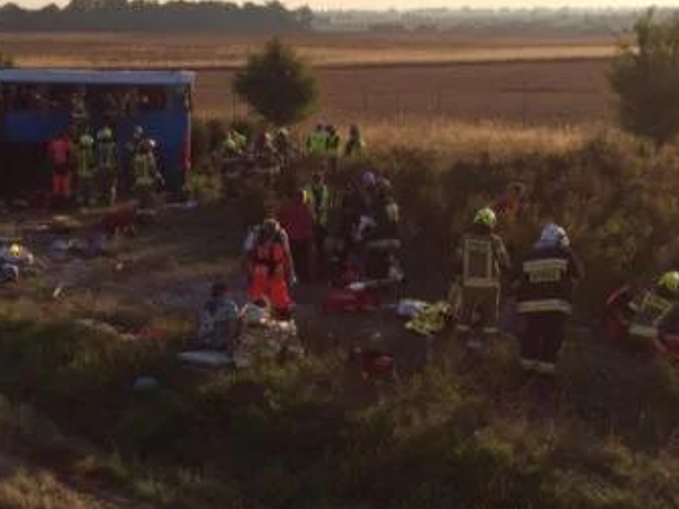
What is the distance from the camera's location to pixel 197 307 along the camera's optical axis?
14387 millimetres

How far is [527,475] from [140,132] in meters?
13.0

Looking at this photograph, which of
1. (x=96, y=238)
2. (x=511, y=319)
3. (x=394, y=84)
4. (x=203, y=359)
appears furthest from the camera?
(x=394, y=84)

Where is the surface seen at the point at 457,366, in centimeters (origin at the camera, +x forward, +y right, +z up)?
(1178, 119, -114)

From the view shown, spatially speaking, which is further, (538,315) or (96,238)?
(96,238)

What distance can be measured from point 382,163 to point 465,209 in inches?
132

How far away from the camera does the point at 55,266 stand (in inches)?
636

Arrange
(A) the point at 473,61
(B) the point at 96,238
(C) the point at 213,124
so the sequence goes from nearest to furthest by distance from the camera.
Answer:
1. (B) the point at 96,238
2. (C) the point at 213,124
3. (A) the point at 473,61

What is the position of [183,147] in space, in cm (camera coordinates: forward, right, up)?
(2307, -321, 221)

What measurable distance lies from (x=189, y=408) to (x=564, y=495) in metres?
3.66

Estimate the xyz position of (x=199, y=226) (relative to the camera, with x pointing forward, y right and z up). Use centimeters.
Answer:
(1967, -245, 50)

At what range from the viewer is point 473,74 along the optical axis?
66489mm

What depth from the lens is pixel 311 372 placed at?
11350mm

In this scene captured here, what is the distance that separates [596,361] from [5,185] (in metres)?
13.4

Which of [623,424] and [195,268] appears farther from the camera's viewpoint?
[195,268]

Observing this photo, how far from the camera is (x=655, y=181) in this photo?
18.7 m

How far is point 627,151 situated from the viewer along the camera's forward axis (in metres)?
21.3

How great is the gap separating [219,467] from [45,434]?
1.73m

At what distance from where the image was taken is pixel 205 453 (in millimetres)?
10492

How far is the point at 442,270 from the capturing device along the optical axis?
16815 mm

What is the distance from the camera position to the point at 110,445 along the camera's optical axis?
34.8 ft

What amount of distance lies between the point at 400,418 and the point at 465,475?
93 cm

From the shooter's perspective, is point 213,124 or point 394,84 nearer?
point 213,124
